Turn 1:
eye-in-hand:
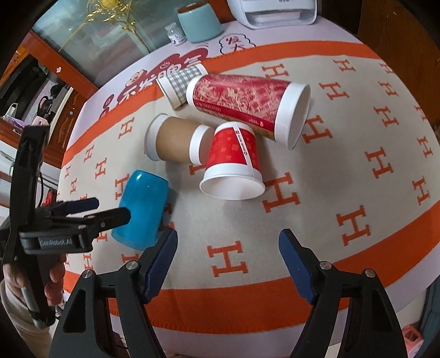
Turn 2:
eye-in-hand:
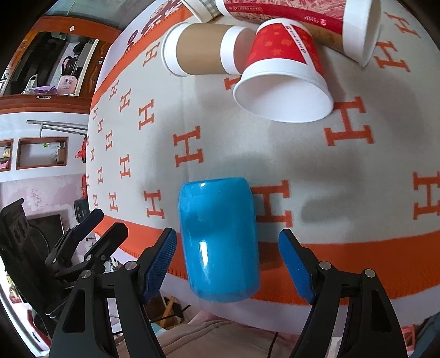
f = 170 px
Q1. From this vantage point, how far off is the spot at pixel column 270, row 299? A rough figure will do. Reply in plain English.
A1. By my estimate, the spot at pixel column 270, row 299 is 164 mm from the camera.

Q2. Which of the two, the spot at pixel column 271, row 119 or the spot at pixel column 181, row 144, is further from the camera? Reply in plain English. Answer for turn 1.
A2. Depth comparison of the spot at pixel column 271, row 119 and the spot at pixel column 181, row 144: the farther is the spot at pixel column 181, row 144.

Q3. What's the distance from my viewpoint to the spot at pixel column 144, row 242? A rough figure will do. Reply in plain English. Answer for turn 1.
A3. Along the camera's viewing axis, the spot at pixel column 144, row 242 is 205 mm out.

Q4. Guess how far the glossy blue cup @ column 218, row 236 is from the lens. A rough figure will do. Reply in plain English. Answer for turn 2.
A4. From the lens, the glossy blue cup @ column 218, row 236 is about 126 mm away.

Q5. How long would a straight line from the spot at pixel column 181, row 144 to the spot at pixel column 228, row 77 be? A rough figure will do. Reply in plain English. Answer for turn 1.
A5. distance from the spot at pixel column 181, row 144 to the spot at pixel column 228, row 77 is roughly 113 mm

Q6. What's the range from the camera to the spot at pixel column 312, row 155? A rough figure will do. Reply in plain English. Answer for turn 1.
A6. The camera is separated from the spot at pixel column 312, row 155 by 213 mm.

